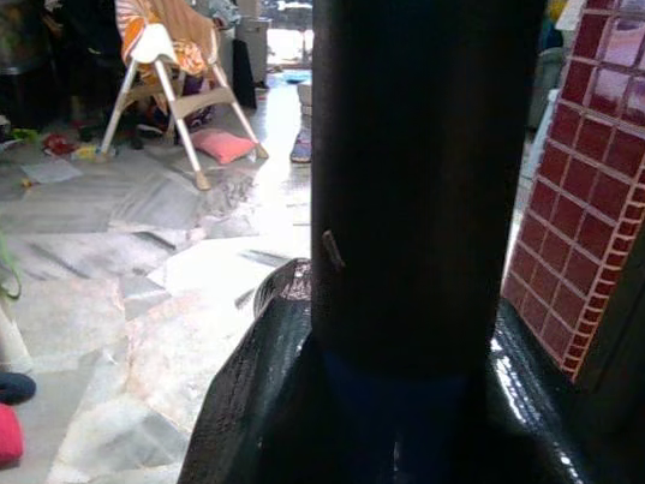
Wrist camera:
Q1. Depth of the point at column 113, row 310 from the viewer? Round it.
A1. around 143 centimetres

Q2. Tell me how far it is between the point at column 125, row 420 and the point at column 554, row 131. Round it.
A2. around 103 centimetres

Q3. how far the point at column 254, row 388 from the point at column 585, row 357
Round it.
A3. around 68 centimetres

